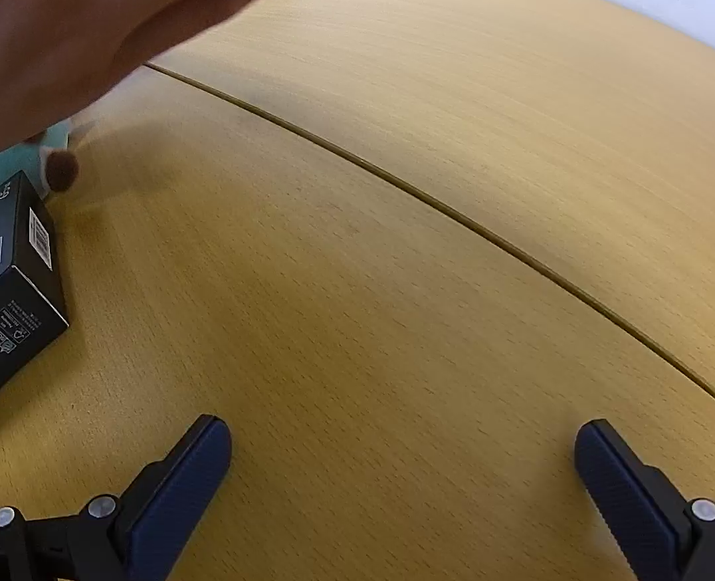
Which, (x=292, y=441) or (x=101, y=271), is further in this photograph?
(x=101, y=271)

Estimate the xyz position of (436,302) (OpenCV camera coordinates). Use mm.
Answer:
(29, 4, 146)

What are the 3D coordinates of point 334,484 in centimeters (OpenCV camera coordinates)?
(-0.8, 5.6, 11.0)

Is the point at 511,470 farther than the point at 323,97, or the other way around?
the point at 323,97

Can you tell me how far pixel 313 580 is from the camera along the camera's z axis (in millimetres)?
92

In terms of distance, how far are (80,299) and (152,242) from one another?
46 mm

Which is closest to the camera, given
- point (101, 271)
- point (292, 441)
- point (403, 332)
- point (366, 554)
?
point (366, 554)

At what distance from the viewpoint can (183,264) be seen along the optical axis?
6.66 inches

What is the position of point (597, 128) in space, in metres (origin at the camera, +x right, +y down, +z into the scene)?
(0.154, -0.108, 0.219)

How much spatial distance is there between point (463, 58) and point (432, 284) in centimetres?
23.8

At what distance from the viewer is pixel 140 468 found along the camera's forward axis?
11.4 centimetres

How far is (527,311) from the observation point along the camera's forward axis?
5.53 inches

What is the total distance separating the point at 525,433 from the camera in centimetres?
11.3

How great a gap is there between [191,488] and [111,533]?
0.030 meters

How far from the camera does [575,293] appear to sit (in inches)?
5.69

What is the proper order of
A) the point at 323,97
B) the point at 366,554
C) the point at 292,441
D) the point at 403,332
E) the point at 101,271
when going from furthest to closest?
the point at 323,97 → the point at 101,271 → the point at 403,332 → the point at 292,441 → the point at 366,554

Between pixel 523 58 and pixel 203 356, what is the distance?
1.107 ft

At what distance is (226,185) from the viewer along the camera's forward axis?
7.81 inches

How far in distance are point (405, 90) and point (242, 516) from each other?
253 mm

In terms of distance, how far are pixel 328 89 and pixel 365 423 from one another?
22.1 centimetres

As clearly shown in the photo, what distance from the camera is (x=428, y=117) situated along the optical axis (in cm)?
22.3

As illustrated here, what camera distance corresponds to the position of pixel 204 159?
0.216 metres

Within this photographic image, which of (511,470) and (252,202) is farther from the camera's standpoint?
(252,202)
